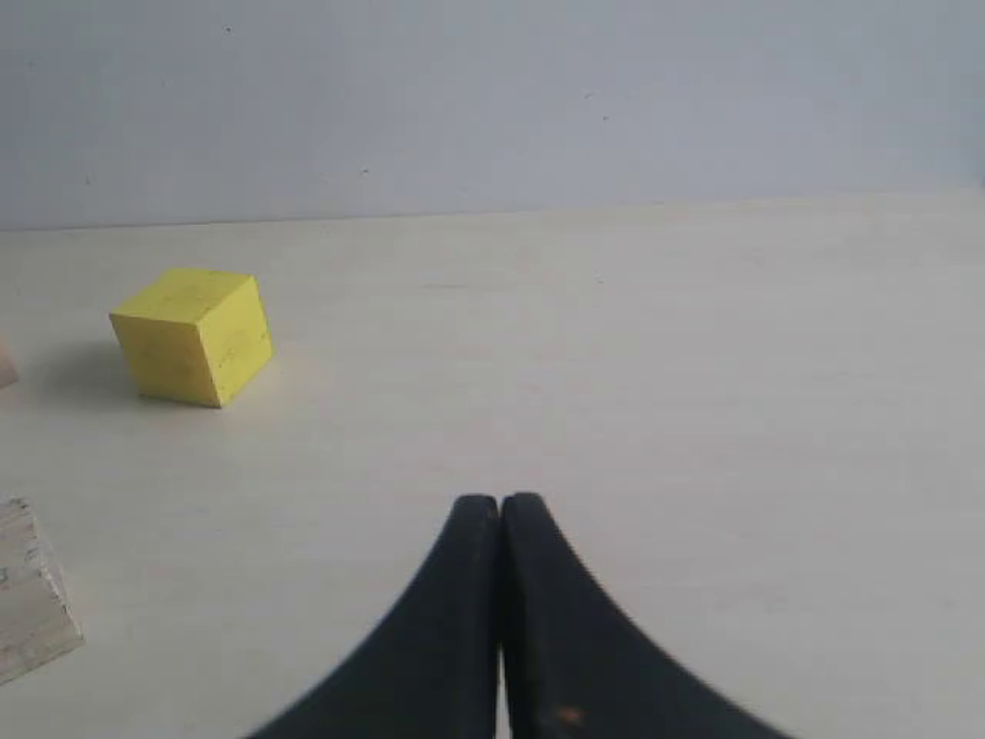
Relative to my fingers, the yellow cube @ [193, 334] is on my left.
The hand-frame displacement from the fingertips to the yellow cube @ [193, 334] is 6.6 inches left, 3.0 inches down and 12.3 inches forward.
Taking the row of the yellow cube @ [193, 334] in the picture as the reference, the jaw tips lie below it.
